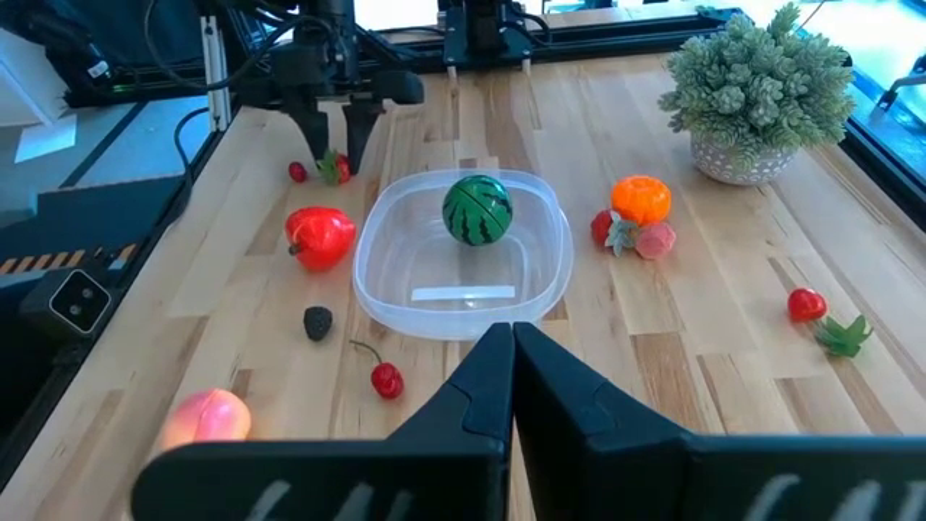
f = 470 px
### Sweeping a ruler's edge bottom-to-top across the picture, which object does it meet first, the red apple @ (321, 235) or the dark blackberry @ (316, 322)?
the dark blackberry

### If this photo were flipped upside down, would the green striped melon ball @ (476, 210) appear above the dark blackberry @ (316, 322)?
no

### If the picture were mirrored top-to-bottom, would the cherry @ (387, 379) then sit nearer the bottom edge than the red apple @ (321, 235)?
no

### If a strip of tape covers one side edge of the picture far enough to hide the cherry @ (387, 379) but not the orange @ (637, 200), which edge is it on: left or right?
left

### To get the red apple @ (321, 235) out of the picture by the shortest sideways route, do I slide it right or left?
left

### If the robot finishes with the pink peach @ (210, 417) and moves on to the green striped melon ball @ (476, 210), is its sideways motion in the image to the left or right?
right

